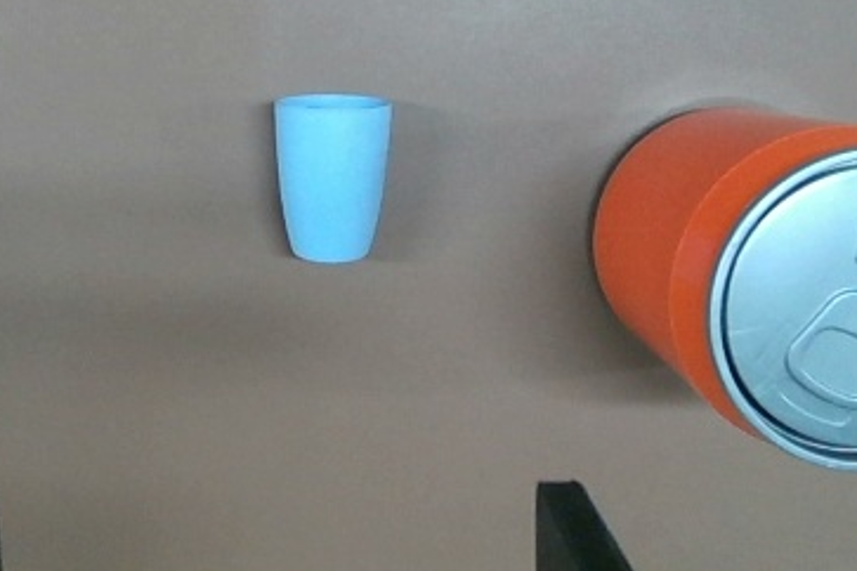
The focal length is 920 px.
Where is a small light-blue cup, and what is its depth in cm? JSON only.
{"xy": [334, 180], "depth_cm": 59.9}
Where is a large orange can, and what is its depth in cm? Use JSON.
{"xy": [794, 279], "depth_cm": 45.4}
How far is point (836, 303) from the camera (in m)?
0.453
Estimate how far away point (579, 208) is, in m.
0.661
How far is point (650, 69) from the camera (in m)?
0.646
